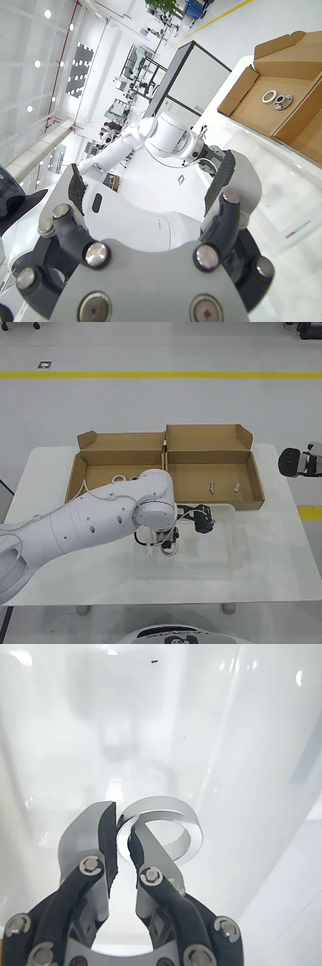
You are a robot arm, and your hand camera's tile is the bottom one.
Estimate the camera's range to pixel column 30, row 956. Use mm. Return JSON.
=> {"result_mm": 49}
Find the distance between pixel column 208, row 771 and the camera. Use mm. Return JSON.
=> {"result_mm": 195}
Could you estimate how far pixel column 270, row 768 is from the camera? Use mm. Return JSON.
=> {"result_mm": 203}
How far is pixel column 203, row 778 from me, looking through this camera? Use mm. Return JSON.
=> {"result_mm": 198}
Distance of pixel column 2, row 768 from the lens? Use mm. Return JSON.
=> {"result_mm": 160}
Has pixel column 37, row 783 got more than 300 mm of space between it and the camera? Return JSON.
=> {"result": false}
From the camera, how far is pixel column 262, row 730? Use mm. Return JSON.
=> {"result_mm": 184}
